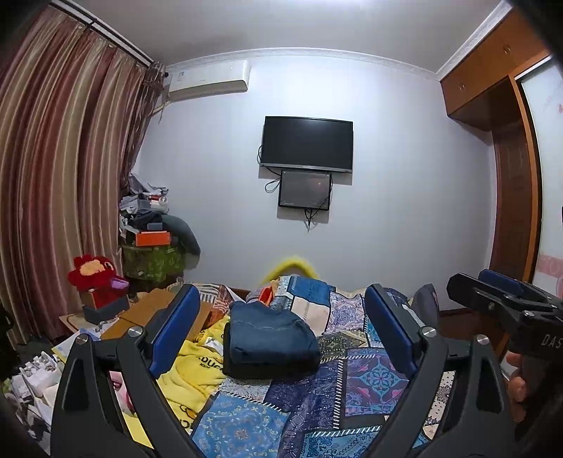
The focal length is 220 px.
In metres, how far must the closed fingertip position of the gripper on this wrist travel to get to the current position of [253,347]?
0.424

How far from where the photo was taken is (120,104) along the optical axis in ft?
4.151

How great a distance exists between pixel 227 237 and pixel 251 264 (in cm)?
30.3

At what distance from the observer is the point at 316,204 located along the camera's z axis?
5.287 feet

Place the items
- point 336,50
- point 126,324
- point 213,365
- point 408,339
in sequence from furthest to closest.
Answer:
point 336,50 → point 126,324 → point 213,365 → point 408,339

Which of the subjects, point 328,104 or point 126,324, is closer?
point 126,324

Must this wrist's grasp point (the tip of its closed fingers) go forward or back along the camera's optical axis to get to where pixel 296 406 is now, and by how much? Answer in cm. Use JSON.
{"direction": "forward", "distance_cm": 24.7}

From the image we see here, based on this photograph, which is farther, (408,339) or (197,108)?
(197,108)

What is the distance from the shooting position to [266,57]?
1597mm

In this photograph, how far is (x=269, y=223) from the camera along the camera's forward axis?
1736 mm

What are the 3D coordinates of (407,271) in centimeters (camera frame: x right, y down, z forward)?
(109.8, 38.5, 164.0)

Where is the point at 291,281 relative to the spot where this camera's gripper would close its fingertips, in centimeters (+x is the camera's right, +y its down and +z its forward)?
(4.4, 21.0, 83.0)

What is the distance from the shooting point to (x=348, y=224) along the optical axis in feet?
5.474

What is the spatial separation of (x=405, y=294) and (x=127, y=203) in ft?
8.523

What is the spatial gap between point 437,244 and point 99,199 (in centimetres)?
287.3

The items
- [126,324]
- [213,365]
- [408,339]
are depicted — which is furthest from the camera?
[126,324]

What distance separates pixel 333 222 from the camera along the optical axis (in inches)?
66.20

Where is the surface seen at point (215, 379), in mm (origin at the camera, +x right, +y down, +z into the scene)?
(-167, 381, 422)

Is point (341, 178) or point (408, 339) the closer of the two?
point (408, 339)

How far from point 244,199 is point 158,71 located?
1.690 m

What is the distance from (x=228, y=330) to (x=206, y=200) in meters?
1.389

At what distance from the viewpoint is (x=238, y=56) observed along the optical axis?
62.48 inches

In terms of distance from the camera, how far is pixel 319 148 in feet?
5.176

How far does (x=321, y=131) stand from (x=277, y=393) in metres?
1.660

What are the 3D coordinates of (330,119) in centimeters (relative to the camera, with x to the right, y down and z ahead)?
(38.6, -85.4, 154.9)

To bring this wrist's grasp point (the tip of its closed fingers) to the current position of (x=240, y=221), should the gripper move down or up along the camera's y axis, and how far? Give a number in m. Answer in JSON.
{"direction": "up", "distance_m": 0.084}

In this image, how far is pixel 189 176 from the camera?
5.817 feet
